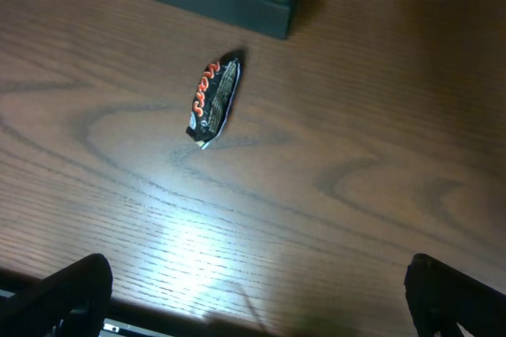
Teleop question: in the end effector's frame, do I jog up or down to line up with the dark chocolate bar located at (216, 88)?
up
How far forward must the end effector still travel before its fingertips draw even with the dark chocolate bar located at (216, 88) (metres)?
0.180 metres
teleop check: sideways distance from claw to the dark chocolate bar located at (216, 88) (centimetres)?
left by 3.4 centimetres
